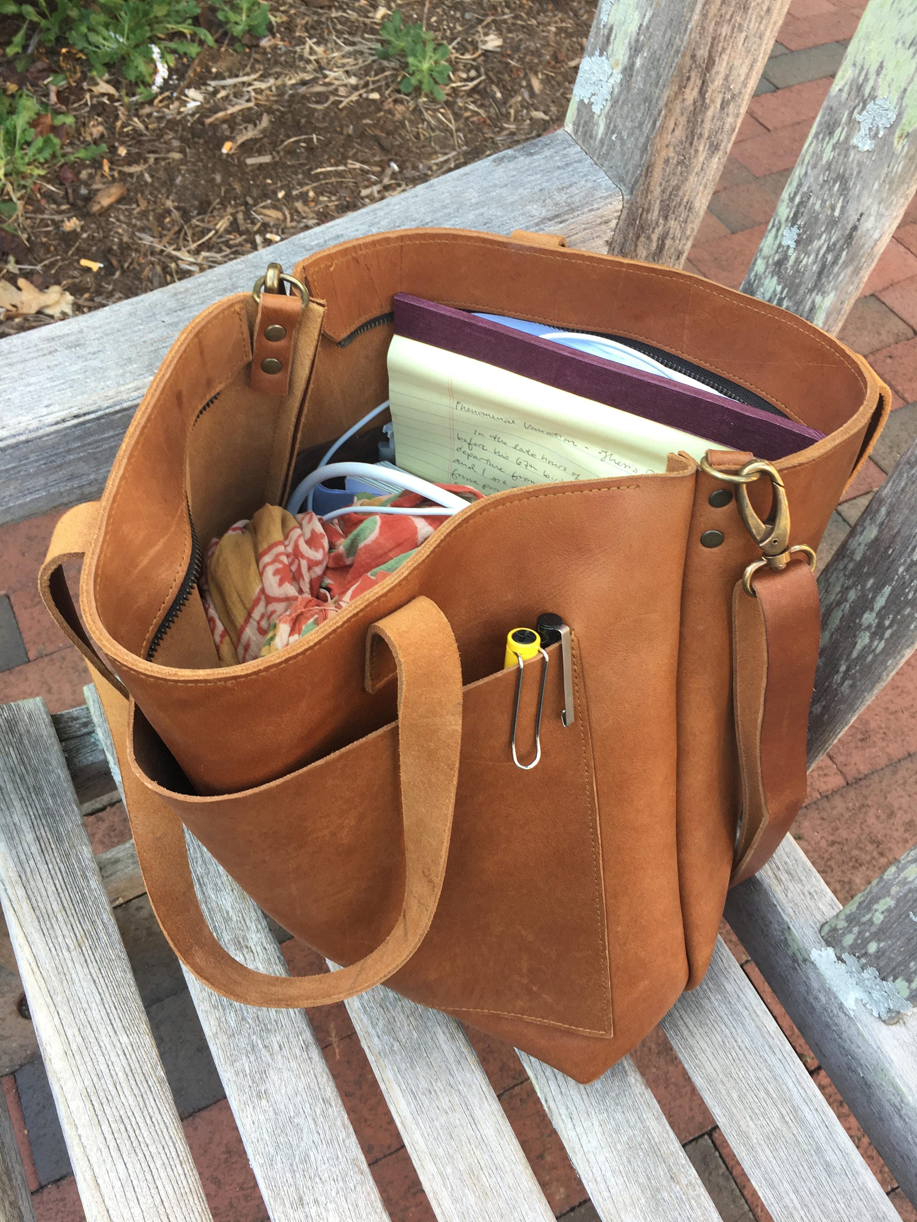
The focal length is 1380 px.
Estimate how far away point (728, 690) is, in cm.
73.1
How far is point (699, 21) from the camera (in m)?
0.787
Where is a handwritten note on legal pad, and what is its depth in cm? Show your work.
Location: (511, 425)
Edges: (391, 401), (714, 447)
Apparent size = √((714 - 391)² + (447 - 401)²) = 326 px
True size ≈ 18.0 cm
Depth = focal length · true size / apparent size = 1380 · 18.0 / 326 = 76.2 cm
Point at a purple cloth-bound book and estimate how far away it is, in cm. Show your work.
Location: (600, 381)
Edges: (395, 312), (817, 440)
Apparent size = √((817 - 395)² + (440 - 312)²) = 441 px
True size ≈ 23.3 cm
Depth = focal length · true size / apparent size = 1380 · 23.3 / 441 = 72.9 cm
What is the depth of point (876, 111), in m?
0.724
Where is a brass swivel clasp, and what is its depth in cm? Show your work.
Location: (754, 524)
Edges: (743, 466), (783, 567)
Apparent size = √((783 - 743)² + (567 - 466)²) = 109 px
True size ≈ 5.2 cm
Depth = focal length · true size / apparent size = 1380 · 5.2 / 109 = 65.8 cm
